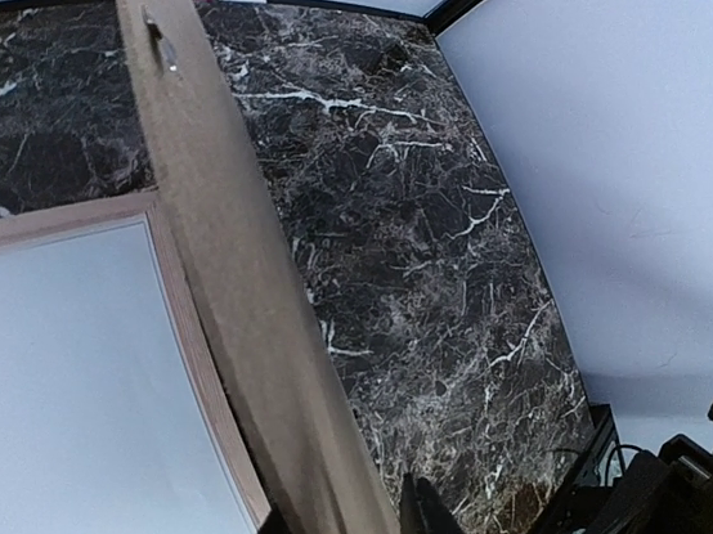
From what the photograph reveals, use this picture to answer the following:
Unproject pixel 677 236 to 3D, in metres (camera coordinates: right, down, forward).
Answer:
(0.456, -0.043, 0.512)

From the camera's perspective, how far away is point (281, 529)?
65mm

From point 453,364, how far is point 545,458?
8.59 inches

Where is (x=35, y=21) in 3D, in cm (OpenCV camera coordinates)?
(-27.5, -21.1, 26.7)

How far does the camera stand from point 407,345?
417 millimetres

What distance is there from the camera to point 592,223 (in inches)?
23.79

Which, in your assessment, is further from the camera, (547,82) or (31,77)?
(547,82)

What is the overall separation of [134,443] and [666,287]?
0.67 metres

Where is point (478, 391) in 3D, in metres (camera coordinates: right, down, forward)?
(0.134, 0.137, 0.460)

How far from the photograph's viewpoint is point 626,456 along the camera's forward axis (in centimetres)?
63.4

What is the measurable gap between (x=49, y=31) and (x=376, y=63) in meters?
0.38

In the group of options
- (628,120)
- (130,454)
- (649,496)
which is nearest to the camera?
(649,496)

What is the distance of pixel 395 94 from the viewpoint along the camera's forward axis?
1.696ft

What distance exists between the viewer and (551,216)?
649 mm

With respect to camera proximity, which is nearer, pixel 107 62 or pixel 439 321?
pixel 107 62

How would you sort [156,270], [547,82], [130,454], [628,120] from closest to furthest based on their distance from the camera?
[130,454] → [156,270] → [628,120] → [547,82]

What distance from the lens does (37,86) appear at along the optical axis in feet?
0.86

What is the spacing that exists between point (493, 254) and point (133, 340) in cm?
43.1

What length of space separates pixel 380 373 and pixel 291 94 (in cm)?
28.3

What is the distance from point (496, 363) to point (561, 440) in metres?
0.19

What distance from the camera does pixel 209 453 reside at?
28.0 cm

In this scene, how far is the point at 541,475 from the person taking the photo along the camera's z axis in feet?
1.62

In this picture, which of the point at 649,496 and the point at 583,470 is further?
the point at 583,470
